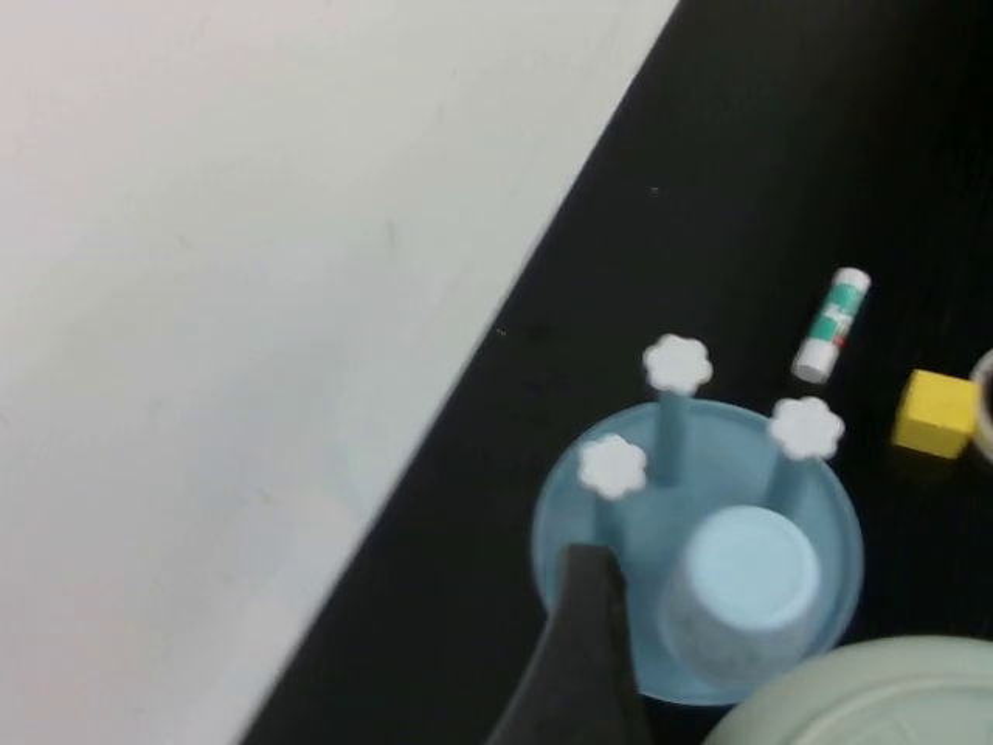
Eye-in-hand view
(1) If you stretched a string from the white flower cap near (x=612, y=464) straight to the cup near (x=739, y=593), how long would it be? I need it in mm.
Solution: 79 millimetres
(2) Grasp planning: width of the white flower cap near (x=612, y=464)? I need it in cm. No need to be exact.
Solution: 3 centimetres
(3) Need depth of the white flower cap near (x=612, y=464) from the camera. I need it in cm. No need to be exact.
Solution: 44 centimetres
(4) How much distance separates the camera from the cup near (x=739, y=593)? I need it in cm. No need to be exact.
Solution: 41 centimetres
